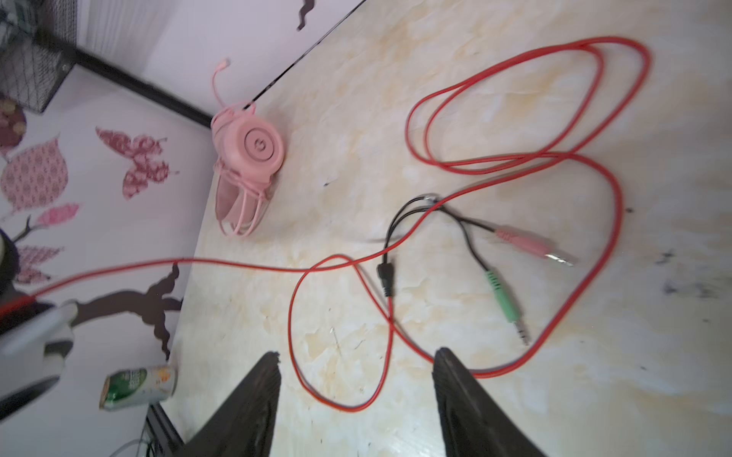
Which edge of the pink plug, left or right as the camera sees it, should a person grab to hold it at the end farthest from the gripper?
right
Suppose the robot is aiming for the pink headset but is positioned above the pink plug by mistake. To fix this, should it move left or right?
left
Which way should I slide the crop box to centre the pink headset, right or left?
left
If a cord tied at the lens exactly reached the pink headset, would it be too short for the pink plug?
no
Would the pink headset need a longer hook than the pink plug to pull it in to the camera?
yes
